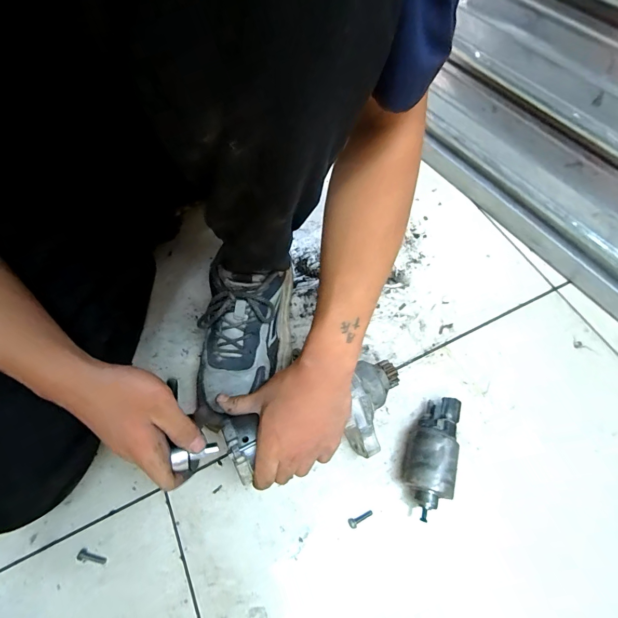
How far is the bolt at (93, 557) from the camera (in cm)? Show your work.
Edges: (78, 553), (104, 564)
Actual size: about 3.0 cm
Size in pixels = sqrt((104 - 78)^2 + (564 - 553)^2) = 28 px
Focal length: about 340 px
Distance from the camera = focal length * actual size / size in pixels = 340 * 3.0 / 28 = 36.4 cm
